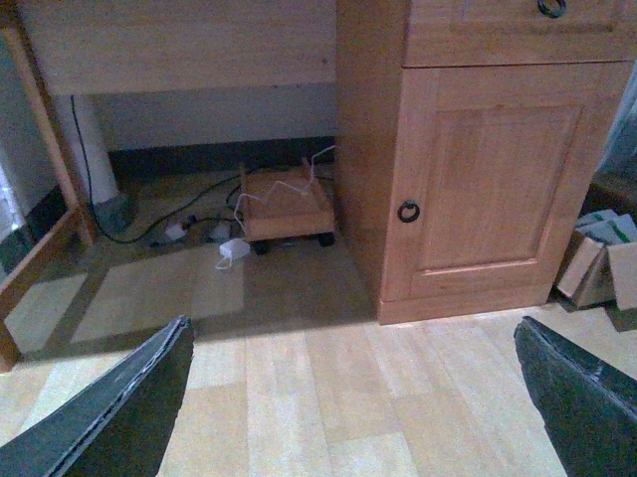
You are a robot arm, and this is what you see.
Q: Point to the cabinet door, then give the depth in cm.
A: [498, 179], 75.7 cm
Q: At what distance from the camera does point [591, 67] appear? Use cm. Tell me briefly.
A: The depth of point [591, 67] is 65.1 cm.
